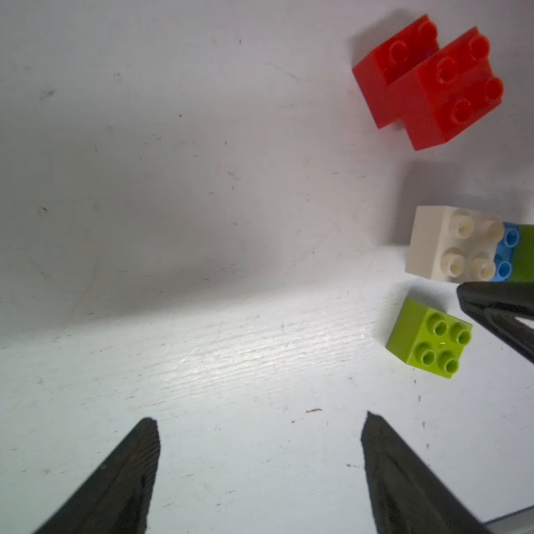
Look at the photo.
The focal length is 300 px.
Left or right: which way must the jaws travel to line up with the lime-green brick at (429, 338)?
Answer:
right
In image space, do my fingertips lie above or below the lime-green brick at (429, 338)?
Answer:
below
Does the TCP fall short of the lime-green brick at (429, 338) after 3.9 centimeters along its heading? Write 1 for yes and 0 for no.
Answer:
1
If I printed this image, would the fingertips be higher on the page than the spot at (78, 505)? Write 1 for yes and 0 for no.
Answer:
1
